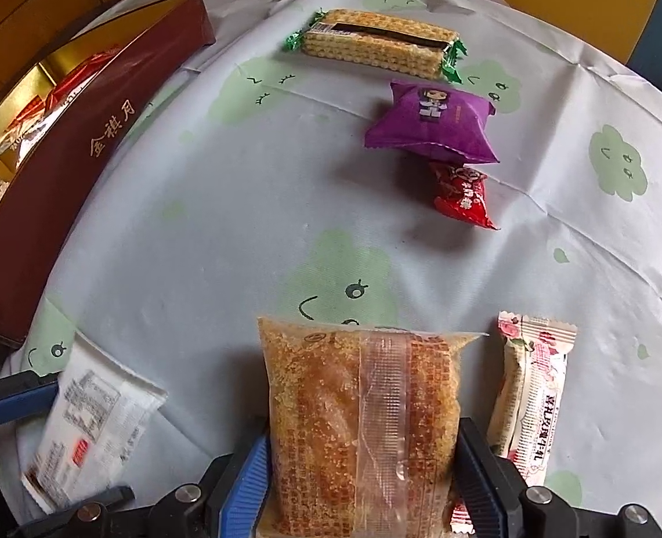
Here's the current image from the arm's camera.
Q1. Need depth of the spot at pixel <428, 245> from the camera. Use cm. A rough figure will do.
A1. 14 centimeters

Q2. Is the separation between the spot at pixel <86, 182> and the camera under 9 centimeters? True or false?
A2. false

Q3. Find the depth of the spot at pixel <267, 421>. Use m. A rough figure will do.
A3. 0.11 meters

